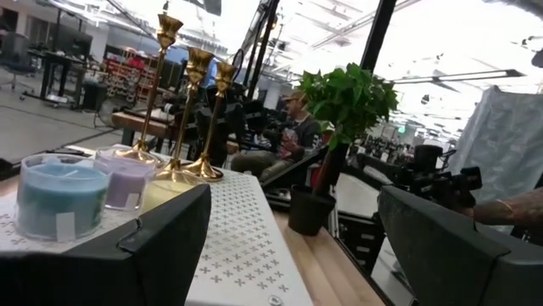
(1) Figure out whether the purple candle jar lies left or right of the hand. Tell me briefly.
Solution: Left, judging by the image.
(2) Determine the axial distance between the fingertips and the blue candle at 63,187. Tell me briefly.
Solution: That'd be 5.2 cm.
(3) What distance along the pointing axis separates the jaws from the yellow candle at 163,190? Tell me briefly.
Solution: 15.6 cm or so.
(4) whats the distance to the candle stick holder at 200,169 from the gripper fingers
Tell me briefly.
Solution: About 29.0 cm.
(5) remaining TCP advance to the purple candle jar? Tell me briefly.
Solution: Close to 12.3 cm.
(6) Left of the end effector or right of it, where's the blue candle at 63,187? Tell me briefly.
Solution: That's left.
